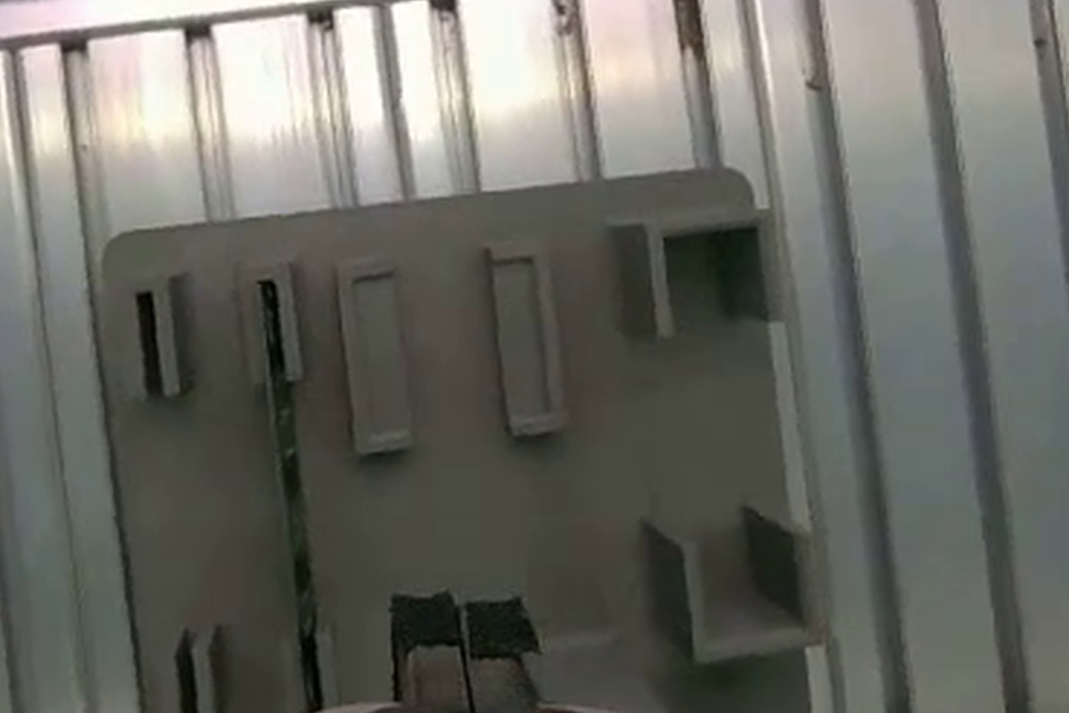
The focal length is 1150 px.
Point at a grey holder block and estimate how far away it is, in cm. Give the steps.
Position in the image: (731, 589)
Edge pixels: (649, 598), (812, 573)
Span in pixels = √((812 − 649)² + (598 − 573)²) = 165 px
Real span ≈ 5.1 cm
Distance from the camera = focal length × real span ÷ span in pixels = 1150 × 5.1 ÷ 165 = 35.5 cm
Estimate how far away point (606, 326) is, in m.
0.363
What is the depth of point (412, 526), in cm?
35.8
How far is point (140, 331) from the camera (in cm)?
33.6
